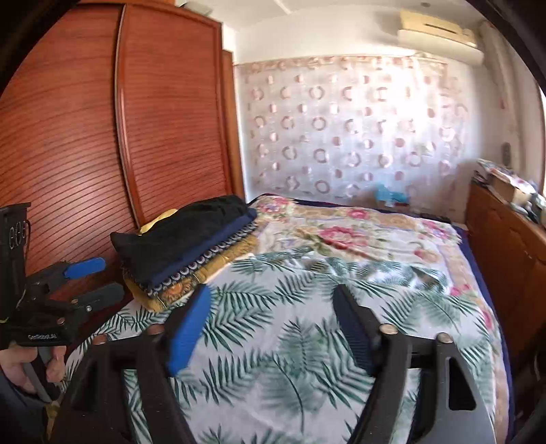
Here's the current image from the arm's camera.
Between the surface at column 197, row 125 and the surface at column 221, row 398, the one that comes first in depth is the surface at column 221, row 398.
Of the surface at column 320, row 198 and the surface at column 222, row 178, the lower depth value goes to the surface at column 222, row 178.
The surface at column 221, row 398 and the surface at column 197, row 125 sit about 3.8 ft from each other.
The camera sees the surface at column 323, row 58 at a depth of 4.5 ft.
